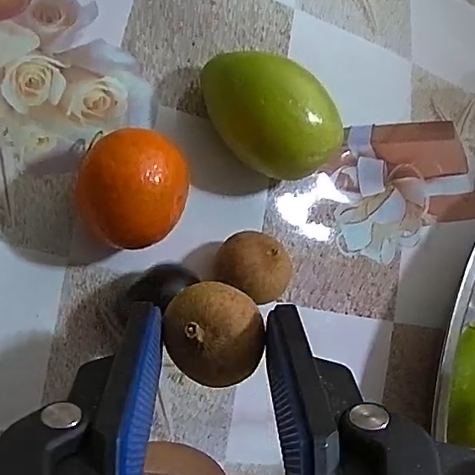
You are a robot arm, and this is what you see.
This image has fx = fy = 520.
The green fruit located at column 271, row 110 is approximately 5.0 centimeters in width.
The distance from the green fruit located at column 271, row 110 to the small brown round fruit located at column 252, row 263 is 5.0 centimeters.
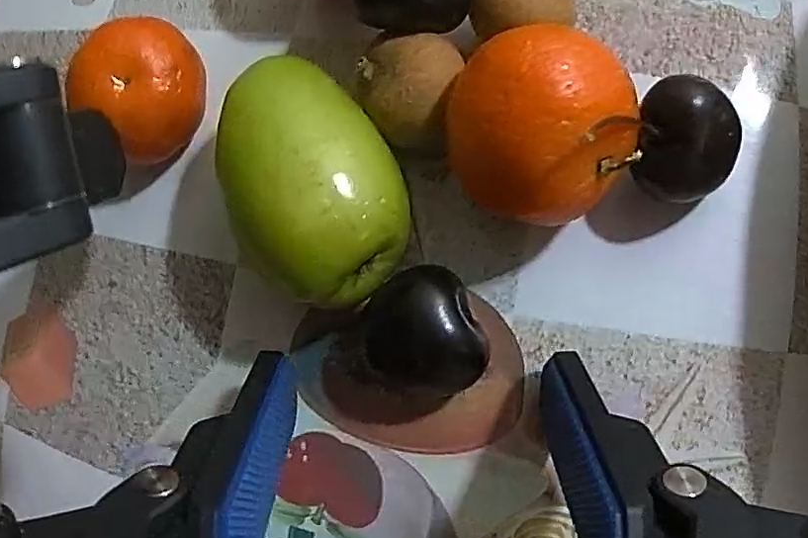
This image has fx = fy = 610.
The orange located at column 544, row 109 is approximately 3.5 centimeters in width.
